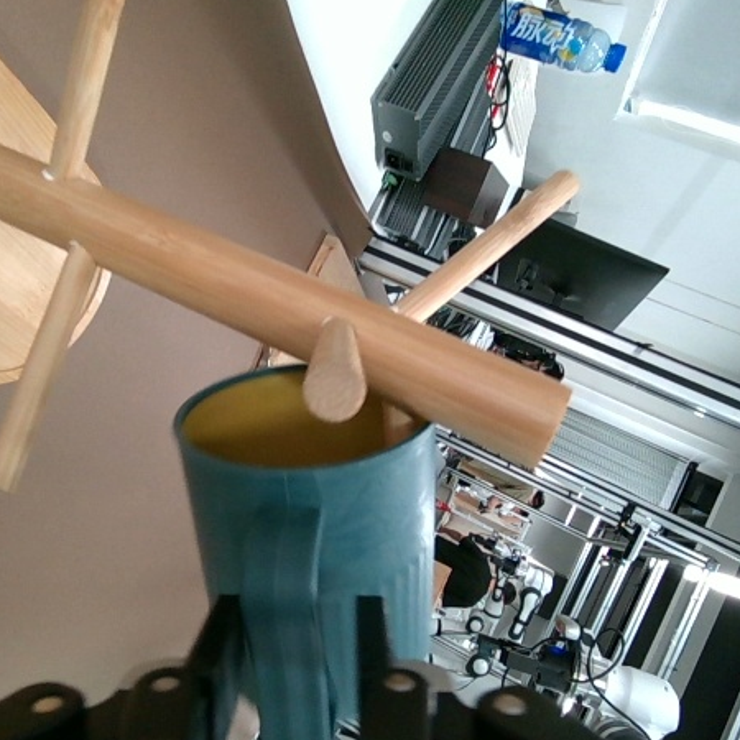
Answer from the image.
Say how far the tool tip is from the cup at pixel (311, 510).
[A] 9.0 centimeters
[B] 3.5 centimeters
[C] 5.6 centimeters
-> [B] 3.5 centimeters
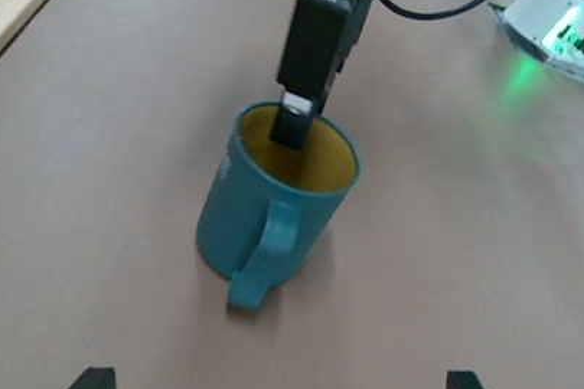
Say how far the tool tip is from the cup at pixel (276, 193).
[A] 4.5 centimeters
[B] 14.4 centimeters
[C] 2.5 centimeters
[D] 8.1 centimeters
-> [B] 14.4 centimeters
